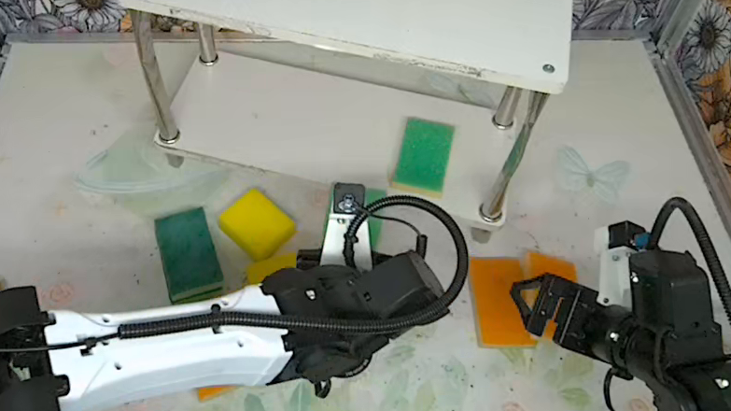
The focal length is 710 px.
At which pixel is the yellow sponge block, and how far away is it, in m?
(262, 230), 0.992 m
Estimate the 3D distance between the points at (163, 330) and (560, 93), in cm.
46.4
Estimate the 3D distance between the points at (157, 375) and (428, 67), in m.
0.413
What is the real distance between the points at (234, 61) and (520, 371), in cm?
60.4
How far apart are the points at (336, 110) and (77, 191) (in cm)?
40.2
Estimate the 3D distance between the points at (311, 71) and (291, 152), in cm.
16.6
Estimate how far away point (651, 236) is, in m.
0.729
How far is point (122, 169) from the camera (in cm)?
106.9
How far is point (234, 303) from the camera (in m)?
0.544
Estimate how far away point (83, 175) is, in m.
1.063
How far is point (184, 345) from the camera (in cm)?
49.6
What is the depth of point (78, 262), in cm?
97.2
